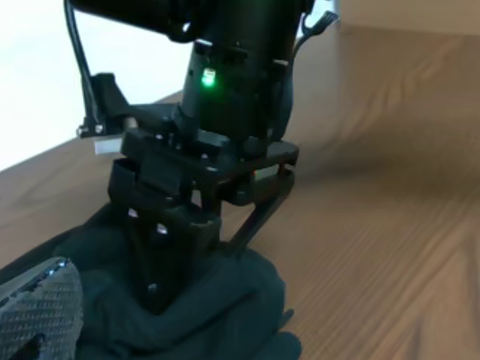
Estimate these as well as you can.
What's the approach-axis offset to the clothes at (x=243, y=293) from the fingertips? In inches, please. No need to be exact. Approx. 6 inches.
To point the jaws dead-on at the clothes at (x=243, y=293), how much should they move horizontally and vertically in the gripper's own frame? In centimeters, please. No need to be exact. It's 4 centimeters left and 17 centimeters down.
